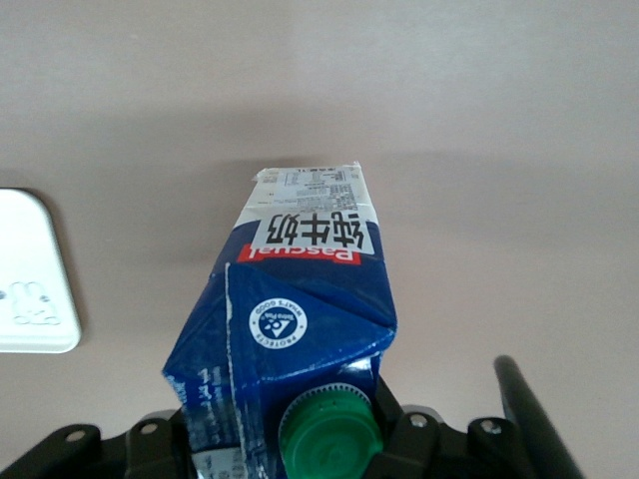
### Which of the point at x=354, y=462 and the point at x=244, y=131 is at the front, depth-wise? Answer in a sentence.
Weighing the point at x=354, y=462 against the point at x=244, y=131 for camera distance, the nearer is the point at x=354, y=462.

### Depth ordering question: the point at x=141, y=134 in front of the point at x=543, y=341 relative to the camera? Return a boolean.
True

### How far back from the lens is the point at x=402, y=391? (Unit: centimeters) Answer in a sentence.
The z-distance from the camera to the point at x=402, y=391 is 52.4 centimetres.

